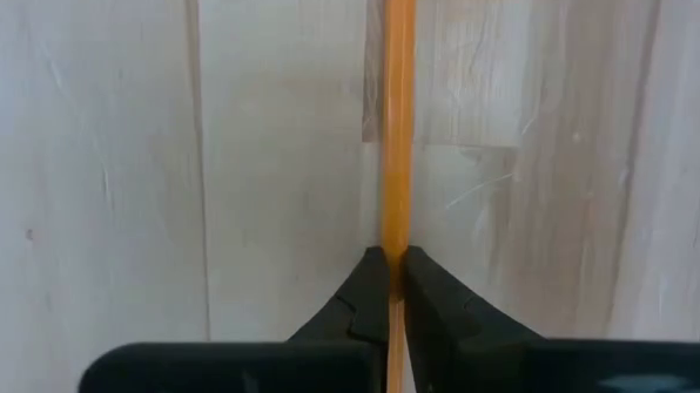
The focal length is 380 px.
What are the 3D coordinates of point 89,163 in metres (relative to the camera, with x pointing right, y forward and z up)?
(-0.068, 0.099, 0.009)

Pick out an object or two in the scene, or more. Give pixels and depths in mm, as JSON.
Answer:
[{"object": "orange pencil", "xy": [396, 124], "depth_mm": 96}]

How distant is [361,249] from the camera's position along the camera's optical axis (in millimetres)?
104

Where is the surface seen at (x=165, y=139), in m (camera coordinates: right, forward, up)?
(-0.047, 0.098, 0.015)

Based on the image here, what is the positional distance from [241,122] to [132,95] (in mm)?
28

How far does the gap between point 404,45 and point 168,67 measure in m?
0.058

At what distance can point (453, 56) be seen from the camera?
0.094m

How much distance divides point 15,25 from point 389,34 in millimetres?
90

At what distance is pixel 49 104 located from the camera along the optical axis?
9.6cm

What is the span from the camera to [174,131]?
0.320 ft

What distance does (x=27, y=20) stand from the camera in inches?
3.63

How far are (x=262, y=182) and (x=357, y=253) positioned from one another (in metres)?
0.032

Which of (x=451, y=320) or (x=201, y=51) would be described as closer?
(x=451, y=320)

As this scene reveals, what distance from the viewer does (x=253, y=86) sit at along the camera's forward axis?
95mm

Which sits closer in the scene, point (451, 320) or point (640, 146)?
point (451, 320)

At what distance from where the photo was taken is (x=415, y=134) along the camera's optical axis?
0.322 ft

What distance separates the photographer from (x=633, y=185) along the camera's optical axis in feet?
0.331
